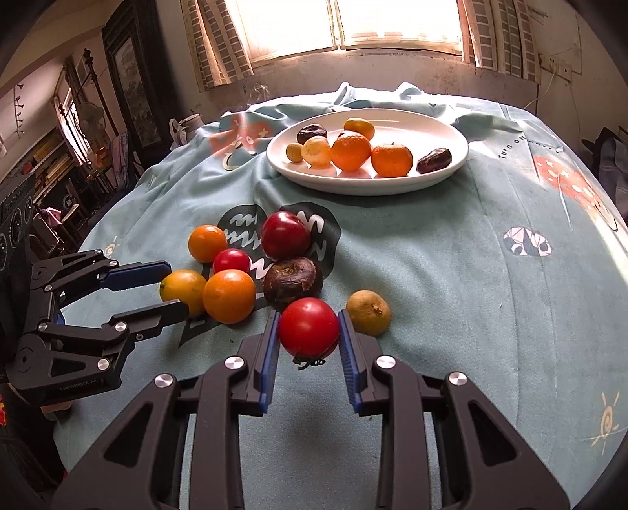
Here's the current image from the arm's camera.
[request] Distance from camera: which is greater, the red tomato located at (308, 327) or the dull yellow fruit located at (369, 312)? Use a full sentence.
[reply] Seen from the camera, of the red tomato located at (308, 327) and the dull yellow fruit located at (369, 312) the further one is the dull yellow fruit.
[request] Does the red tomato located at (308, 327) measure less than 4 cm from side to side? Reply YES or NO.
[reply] YES
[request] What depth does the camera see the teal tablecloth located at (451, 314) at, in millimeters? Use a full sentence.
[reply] The range from the camera to the teal tablecloth located at (451, 314) is 126 mm.
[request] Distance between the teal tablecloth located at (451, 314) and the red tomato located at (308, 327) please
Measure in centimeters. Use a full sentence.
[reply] A straight line from the teal tablecloth located at (451, 314) to the red tomato located at (308, 327) would be 9 cm long.
